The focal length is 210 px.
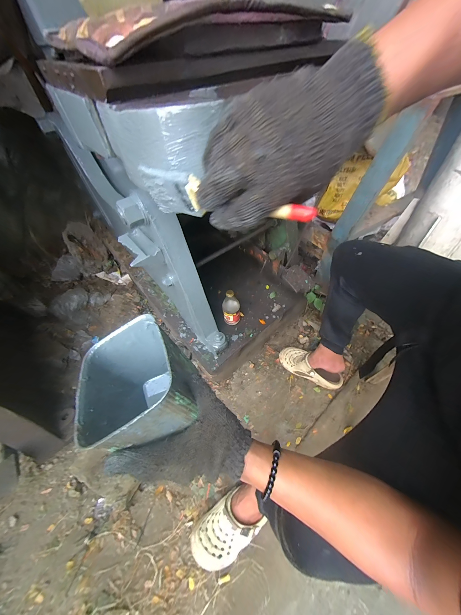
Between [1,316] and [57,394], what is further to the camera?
[1,316]

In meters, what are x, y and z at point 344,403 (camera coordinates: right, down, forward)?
(0.427, 0.360, 0.785)

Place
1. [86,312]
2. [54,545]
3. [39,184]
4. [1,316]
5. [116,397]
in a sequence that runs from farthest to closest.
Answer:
[39,184], [86,312], [1,316], [54,545], [116,397]

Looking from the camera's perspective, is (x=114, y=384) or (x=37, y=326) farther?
(x=37, y=326)

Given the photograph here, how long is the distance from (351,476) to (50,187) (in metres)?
2.174

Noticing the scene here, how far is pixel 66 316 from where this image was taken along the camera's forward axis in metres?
1.207

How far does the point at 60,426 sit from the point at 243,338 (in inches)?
31.04

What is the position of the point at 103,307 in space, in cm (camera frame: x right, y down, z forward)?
(-80.4, -0.2, 132.8)

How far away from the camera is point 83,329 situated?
1.210m

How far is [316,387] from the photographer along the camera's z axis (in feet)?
2.951

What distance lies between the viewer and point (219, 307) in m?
0.917

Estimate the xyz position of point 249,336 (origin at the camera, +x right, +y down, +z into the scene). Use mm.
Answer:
(74, 113, 812)

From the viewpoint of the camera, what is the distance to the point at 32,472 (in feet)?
2.468

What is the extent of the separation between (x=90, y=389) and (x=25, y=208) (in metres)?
1.871

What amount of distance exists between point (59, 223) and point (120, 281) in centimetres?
83.3

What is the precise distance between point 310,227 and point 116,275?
1.153m

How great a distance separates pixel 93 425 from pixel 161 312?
2.462 feet

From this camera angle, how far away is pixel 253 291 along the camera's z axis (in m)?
0.953

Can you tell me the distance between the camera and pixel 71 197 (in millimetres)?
1597

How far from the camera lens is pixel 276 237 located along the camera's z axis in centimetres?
91.9

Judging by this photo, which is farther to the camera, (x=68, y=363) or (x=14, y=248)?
(x=14, y=248)

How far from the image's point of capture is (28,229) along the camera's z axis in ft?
4.715

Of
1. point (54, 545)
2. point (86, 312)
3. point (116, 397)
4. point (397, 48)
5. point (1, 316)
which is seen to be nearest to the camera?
point (397, 48)
